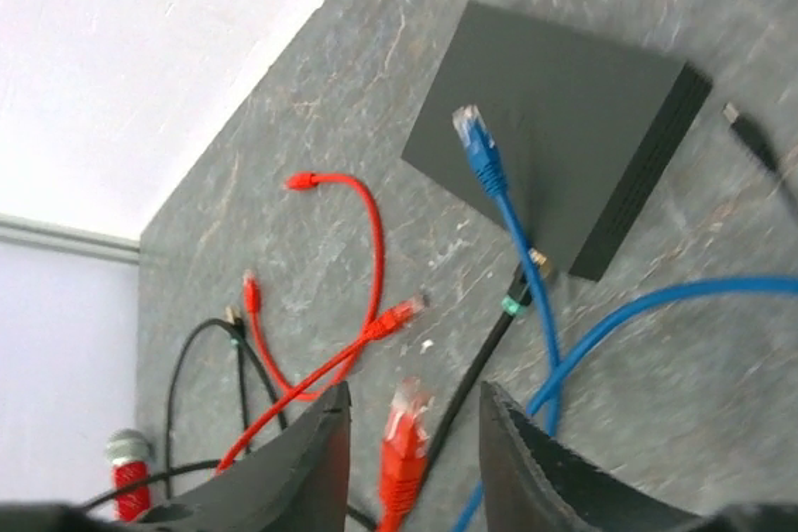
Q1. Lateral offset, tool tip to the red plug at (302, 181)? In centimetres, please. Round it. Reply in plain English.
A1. The lateral shift required before the jaws line up with the red plug at (302, 181) is 10 centimetres to the left.

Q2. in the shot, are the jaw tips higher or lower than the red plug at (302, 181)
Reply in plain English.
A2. In the shot, the jaw tips appear lower than the red plug at (302, 181).

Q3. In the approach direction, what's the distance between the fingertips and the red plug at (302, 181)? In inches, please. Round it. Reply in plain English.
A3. Looking down the gripper's axis, the fingertips are behind the red plug at (302, 181) by 13 inches.

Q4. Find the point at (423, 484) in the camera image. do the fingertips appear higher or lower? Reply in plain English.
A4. The fingertips are higher in the camera image.

